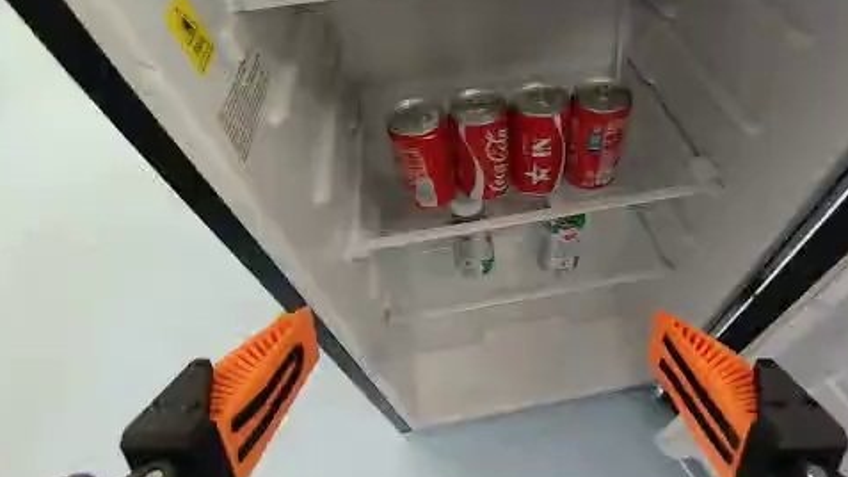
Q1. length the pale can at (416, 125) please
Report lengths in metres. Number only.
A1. 0.110

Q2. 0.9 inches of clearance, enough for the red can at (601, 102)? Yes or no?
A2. No.

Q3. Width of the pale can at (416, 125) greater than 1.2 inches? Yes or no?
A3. Yes.

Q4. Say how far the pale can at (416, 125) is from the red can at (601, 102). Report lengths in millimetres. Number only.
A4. 170

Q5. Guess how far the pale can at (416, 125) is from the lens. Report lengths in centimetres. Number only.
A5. 38.2

